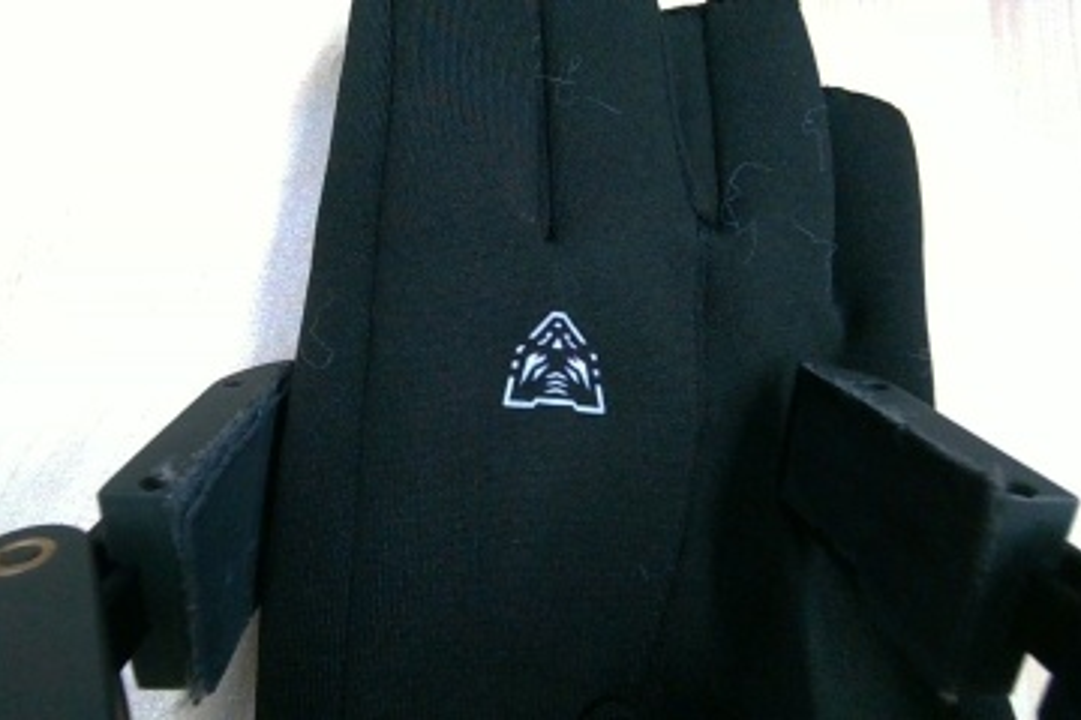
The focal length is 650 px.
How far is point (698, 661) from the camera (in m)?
0.089
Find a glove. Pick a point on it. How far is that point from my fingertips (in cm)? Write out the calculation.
Where the fingertips would meet: at (542, 403), depth ≈ 11.4 cm
Glove: at (590, 271), depth ≈ 9.8 cm
Ahead = object depth − fingertip depth = 9.8 − 11.4 = -1.6 cm
Right of the fingertips ≈ 0.6 cm
Down from the fingertips ≈ -2.1 cm
Distance = √(ahead² + right² + down²) = √((-1.6)² + 0.6² + (-2.1)²) = 2.7 cm
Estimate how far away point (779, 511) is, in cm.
9.4
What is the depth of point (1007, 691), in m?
0.068
